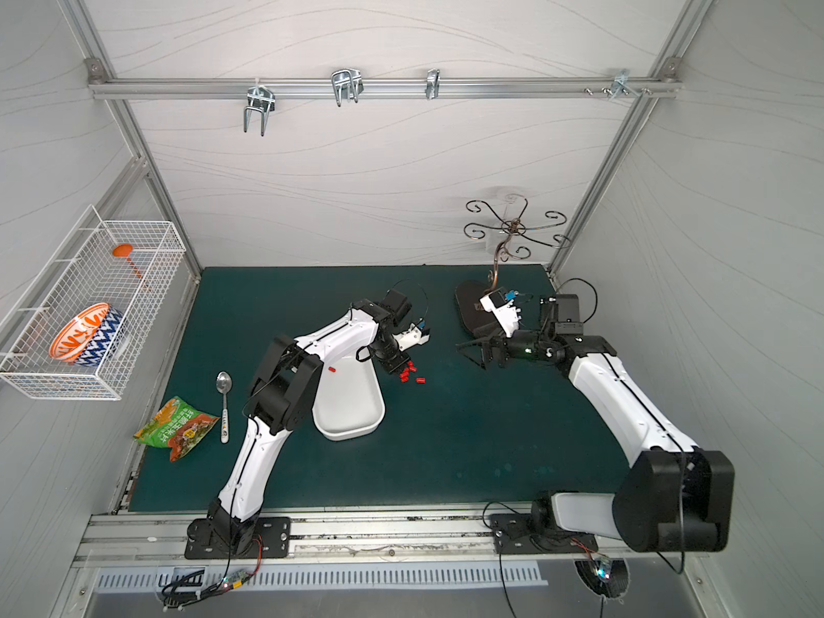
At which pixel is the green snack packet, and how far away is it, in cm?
(178, 427), 85.8 cm
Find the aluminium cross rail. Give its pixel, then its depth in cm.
(99, 87), 77.9 cm
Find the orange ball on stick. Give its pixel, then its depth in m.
(122, 251), 0.800 m
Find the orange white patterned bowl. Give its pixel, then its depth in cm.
(86, 341), 58.4 cm
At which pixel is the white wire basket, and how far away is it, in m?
(81, 330), 0.660 m
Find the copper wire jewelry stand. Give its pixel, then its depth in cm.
(514, 231), 88.1 cm
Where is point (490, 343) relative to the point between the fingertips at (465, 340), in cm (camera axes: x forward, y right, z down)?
-9.8, 2.0, -0.4
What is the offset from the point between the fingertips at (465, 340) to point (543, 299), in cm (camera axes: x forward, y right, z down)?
-12.4, 10.8, -8.8
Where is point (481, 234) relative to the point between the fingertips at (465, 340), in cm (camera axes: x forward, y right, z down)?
2.6, 4.2, -23.6
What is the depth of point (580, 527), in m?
0.589
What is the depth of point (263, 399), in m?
0.585
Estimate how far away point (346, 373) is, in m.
0.985
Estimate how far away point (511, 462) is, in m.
0.847
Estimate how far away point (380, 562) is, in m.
0.728
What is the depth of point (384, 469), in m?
0.844
